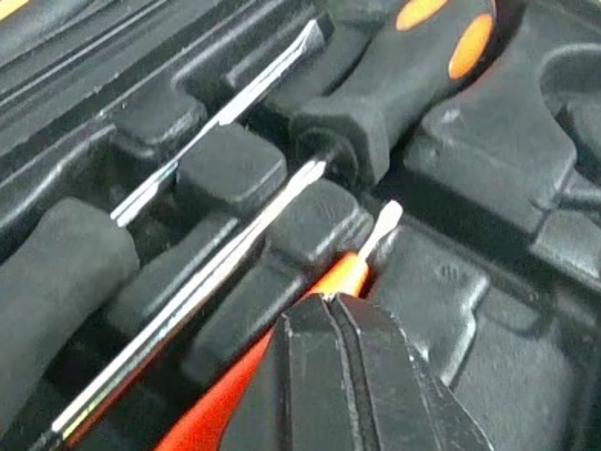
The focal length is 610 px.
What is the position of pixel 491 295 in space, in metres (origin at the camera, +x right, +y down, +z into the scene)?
(0.042, 0.016, 0.134)

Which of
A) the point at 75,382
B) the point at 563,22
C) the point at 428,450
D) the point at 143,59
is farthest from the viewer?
the point at 563,22

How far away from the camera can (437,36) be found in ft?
0.524

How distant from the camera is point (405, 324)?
10.7 centimetres

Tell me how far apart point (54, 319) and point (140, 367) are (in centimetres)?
1.6

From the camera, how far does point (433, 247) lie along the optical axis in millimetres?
119

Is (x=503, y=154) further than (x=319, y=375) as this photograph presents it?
Yes

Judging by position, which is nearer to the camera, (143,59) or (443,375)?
(443,375)

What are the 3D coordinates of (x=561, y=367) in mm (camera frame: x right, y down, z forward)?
(54, 30, 124)

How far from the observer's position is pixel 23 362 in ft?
0.298

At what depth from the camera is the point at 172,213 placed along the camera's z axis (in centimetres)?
12.5

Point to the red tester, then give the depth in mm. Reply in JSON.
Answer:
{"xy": [192, 441], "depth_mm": 90}

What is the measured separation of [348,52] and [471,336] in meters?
0.091

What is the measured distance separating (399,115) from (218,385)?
0.255 feet

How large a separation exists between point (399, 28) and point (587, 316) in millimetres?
86

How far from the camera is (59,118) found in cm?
11.6

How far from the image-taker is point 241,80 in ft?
0.503

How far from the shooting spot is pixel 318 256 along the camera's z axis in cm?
11.4
